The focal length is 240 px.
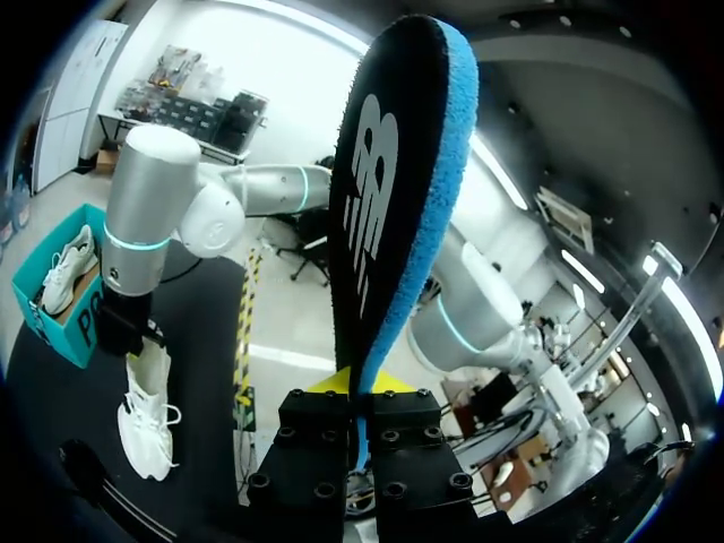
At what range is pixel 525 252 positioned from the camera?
4.312 metres

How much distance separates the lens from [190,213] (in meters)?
0.216

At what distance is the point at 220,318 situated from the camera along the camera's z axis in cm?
62.4

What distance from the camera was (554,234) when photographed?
3731mm

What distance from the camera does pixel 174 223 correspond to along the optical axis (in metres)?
0.197

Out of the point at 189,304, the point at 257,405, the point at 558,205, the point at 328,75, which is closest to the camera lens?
the point at 189,304

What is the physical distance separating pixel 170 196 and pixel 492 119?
370.4cm

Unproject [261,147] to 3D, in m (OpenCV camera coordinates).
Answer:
(-1.199, -1.545, 2.358)

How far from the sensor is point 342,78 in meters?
2.103

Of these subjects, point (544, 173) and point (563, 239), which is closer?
point (544, 173)

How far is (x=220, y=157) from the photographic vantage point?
2.277 m

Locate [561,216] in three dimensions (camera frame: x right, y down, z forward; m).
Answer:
(3.080, -0.944, 2.658)

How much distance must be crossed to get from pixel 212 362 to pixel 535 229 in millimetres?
5583

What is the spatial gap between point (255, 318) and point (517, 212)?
489.5 centimetres

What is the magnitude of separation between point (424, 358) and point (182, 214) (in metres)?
0.381

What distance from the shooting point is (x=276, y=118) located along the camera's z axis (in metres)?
2.181

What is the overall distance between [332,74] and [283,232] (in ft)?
6.976

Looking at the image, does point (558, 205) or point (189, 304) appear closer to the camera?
point (189, 304)

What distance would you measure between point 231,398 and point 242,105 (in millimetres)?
2560

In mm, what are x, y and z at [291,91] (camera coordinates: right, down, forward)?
(-819, -2138, 2032)

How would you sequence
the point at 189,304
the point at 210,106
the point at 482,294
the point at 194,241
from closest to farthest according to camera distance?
the point at 194,241, the point at 482,294, the point at 189,304, the point at 210,106

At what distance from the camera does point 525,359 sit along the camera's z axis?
48.3 cm
